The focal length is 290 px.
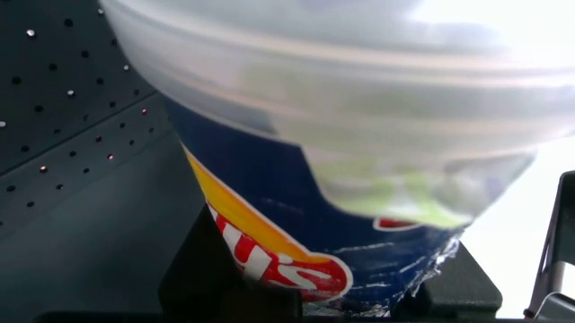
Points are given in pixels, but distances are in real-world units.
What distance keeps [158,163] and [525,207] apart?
0.59 metres

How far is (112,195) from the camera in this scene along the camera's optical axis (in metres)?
0.30

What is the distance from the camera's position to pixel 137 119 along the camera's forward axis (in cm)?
29.8

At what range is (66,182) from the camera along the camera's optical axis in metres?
0.27

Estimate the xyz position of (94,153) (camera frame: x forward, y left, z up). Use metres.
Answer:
(0.278, 0.184, 0.011)

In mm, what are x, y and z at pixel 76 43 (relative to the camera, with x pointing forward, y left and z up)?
(221, 161, 94)

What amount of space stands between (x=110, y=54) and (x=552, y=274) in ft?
1.95

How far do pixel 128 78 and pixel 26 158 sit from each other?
104 millimetres

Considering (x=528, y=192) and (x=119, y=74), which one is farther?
(x=528, y=192)

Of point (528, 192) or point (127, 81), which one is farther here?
point (528, 192)

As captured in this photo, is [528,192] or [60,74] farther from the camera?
[528,192]

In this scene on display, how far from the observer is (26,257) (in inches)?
10.22

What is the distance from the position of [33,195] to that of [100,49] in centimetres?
13.8

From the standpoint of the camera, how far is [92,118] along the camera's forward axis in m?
0.26

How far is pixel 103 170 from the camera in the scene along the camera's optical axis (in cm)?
29.4

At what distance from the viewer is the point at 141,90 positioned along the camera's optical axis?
0.28 m

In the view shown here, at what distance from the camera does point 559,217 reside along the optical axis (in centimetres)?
46.5

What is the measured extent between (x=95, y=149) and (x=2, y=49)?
0.10m

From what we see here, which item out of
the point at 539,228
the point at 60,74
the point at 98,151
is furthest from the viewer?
the point at 539,228

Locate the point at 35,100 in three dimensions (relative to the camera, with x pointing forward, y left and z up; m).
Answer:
(0.218, 0.190, 0.049)

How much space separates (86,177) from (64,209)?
0.118ft

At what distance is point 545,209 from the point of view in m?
0.50

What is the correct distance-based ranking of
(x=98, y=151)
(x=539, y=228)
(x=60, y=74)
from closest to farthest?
(x=60, y=74) → (x=98, y=151) → (x=539, y=228)
